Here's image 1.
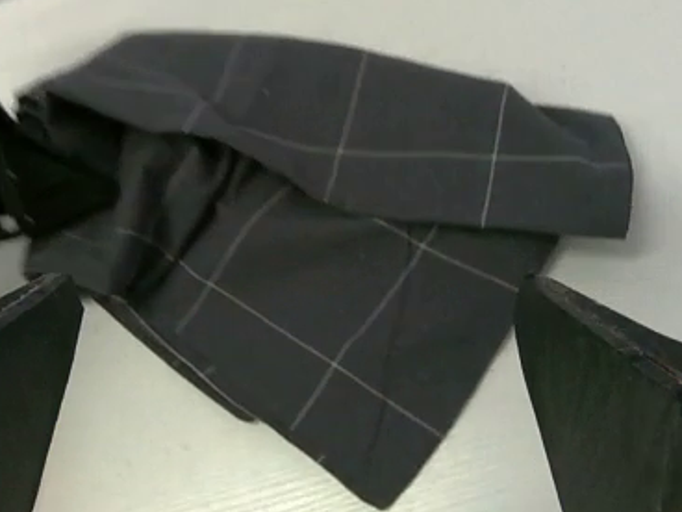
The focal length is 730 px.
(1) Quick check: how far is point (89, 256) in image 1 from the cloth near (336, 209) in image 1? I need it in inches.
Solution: roughly 6.4 inches
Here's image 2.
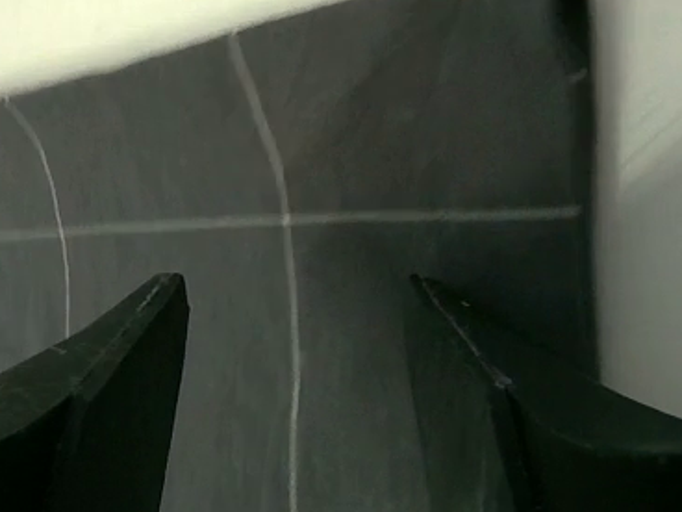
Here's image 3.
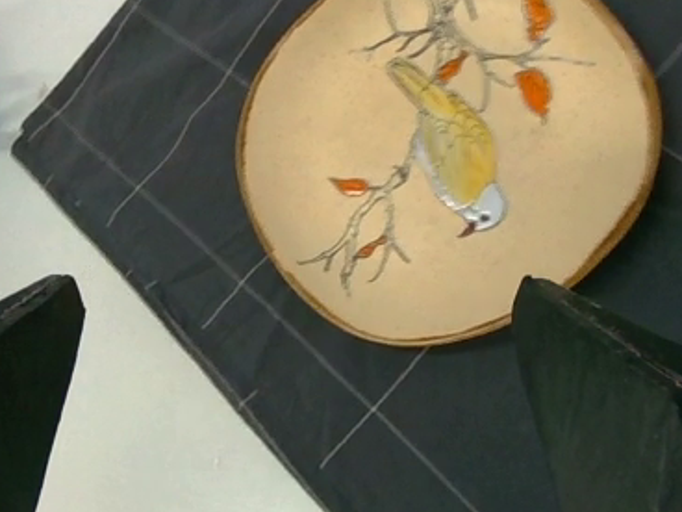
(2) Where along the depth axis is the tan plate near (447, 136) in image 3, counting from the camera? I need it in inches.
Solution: roughly 14.2 inches
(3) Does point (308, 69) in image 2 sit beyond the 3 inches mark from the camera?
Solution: yes
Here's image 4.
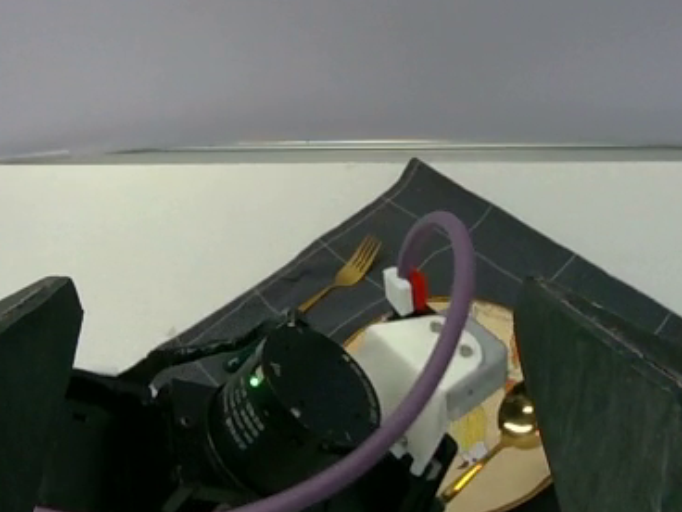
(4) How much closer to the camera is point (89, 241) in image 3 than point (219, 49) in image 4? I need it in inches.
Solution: 14.8 inches
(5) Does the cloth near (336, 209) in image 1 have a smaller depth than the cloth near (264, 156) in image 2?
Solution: no
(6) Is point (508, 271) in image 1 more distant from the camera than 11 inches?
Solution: yes
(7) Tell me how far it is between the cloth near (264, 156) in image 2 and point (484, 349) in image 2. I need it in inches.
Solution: roughly 3.7 inches
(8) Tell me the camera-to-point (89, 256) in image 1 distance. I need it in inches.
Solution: roughly 18.1 inches
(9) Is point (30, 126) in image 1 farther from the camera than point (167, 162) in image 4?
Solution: no
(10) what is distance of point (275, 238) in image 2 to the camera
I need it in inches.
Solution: roughly 7.1 inches
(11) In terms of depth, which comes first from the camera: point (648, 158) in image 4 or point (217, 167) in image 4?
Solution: point (648, 158) in image 4
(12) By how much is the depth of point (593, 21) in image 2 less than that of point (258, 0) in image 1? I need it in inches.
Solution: 14.8 inches
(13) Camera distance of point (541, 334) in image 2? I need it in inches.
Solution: roughly 5.5 inches
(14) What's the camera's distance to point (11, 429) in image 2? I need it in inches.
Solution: roughly 2.8 inches
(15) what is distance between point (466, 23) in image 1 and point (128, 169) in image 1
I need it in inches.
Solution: roughly 9.5 inches
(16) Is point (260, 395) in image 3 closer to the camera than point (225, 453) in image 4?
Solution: no
